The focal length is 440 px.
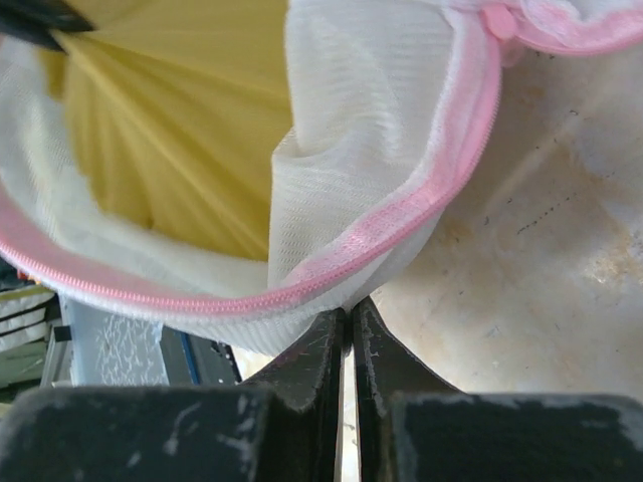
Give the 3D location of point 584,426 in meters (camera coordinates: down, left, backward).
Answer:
(0.014, -0.019, -0.030)

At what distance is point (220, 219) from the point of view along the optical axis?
0.136m

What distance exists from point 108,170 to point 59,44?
35 millimetres

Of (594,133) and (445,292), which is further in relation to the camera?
(445,292)

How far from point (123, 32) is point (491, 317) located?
0.150 metres

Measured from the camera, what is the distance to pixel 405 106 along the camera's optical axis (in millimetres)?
111

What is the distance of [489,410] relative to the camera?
0.031 meters

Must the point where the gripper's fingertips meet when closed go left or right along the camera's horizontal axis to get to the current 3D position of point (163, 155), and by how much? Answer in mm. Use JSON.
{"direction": "left", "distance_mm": 57}

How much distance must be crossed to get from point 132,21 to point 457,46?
8.8 cm

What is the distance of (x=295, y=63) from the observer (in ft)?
0.395

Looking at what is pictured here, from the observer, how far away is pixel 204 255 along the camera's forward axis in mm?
137

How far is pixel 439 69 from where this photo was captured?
10.8 centimetres

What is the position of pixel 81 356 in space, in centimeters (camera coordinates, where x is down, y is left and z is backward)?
(18.5, 37.8, -72.3)

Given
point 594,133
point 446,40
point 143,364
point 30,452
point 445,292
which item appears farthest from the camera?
point 143,364

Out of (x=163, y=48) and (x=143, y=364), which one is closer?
(x=163, y=48)

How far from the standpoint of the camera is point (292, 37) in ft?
0.390

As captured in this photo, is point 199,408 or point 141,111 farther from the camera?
point 141,111

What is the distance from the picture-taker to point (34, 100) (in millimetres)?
133

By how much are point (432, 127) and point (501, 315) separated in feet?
0.273

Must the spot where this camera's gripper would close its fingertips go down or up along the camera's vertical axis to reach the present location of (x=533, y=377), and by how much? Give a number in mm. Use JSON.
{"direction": "down", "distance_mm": 26}

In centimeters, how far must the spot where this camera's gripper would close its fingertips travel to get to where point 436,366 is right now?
5.9

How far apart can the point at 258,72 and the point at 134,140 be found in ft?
0.137

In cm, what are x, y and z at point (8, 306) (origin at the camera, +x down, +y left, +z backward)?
(36.7, 173.3, -256.9)

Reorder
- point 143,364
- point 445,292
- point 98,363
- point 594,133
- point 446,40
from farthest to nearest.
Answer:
1. point 98,363
2. point 143,364
3. point 445,292
4. point 594,133
5. point 446,40

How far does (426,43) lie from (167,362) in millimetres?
389

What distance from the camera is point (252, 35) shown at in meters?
0.127

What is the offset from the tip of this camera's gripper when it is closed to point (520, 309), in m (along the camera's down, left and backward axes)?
(0.003, -0.061, -0.001)
